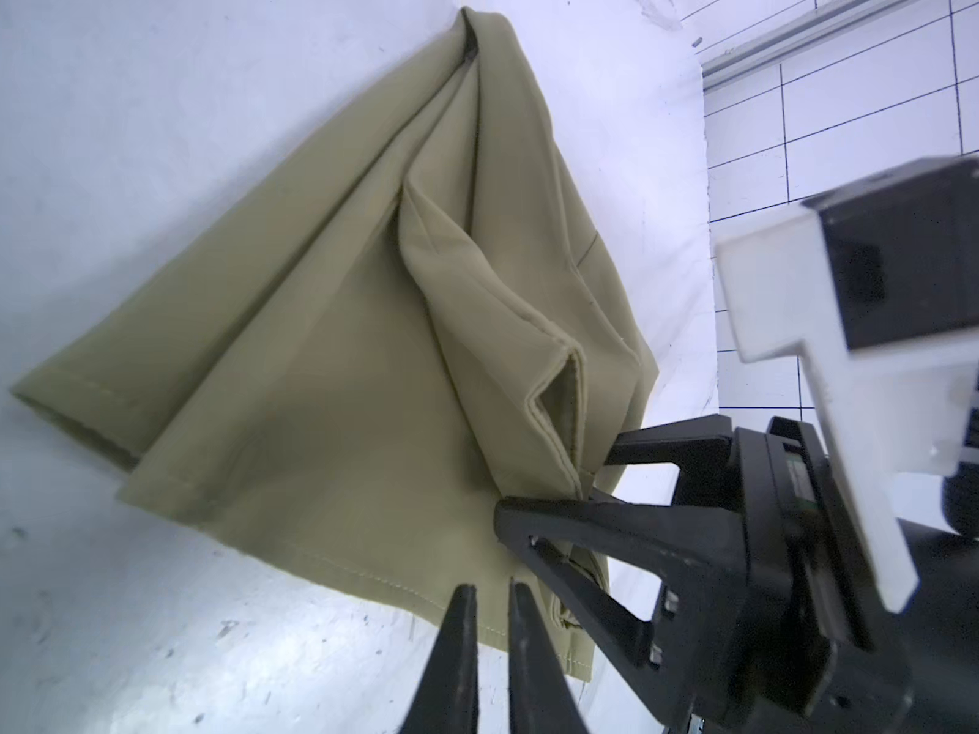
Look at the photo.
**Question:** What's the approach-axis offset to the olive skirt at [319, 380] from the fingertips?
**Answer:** 5.0cm.

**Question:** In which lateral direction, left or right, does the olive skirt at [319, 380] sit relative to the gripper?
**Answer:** Left.

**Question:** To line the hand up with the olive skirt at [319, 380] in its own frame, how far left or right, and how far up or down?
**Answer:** Left: 4.9cm, up: 2.9cm.

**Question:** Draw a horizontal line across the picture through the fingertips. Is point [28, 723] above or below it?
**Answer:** Below.

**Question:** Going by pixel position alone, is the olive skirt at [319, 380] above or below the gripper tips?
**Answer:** Above.

